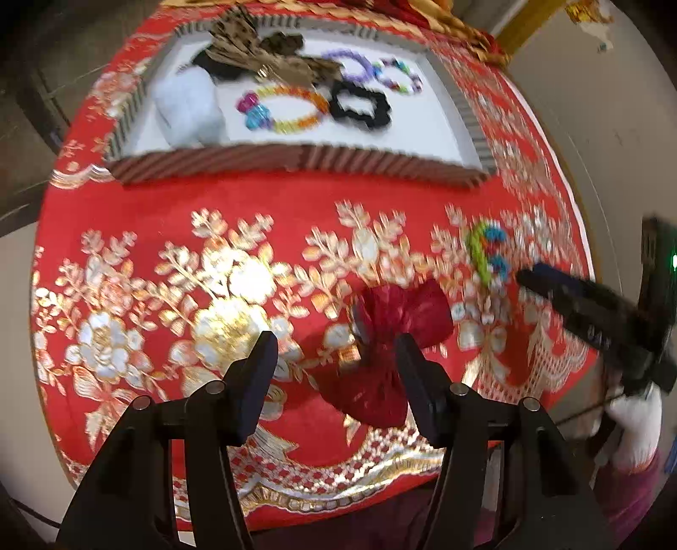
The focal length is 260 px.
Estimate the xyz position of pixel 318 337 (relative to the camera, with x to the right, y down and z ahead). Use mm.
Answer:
(-11, 39, 165)

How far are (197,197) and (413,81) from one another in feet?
0.934

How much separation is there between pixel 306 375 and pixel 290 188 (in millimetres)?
130

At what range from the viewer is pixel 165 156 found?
0.129 meters

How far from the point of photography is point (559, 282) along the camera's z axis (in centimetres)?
14.6

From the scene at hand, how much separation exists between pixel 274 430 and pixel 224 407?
0.096m

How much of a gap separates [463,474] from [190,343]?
6.22 inches

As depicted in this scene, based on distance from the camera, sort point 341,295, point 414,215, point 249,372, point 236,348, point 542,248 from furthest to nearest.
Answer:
point 542,248 > point 414,215 > point 341,295 > point 236,348 > point 249,372

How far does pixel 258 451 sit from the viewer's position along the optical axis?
0.139 metres

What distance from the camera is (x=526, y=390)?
20.5 centimetres

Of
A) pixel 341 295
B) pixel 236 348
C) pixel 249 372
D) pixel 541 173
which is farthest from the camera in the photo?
pixel 541 173

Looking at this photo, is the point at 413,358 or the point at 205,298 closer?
the point at 413,358

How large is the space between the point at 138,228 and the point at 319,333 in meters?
0.150

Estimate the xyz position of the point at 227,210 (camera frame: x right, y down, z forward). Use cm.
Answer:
(-7.4, -4.5, 16.6)

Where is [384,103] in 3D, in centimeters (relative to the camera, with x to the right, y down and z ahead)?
(4.8, -16.8, 21.0)

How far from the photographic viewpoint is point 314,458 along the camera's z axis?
14.7 cm

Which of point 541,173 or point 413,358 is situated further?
point 541,173

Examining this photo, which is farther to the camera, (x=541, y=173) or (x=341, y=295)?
(x=541, y=173)

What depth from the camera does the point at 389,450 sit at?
16.0 centimetres

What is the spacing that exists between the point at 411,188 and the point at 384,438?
20.2 centimetres

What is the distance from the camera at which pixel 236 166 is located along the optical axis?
0.528 ft

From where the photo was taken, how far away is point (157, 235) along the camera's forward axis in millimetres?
149

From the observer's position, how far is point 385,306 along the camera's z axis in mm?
151
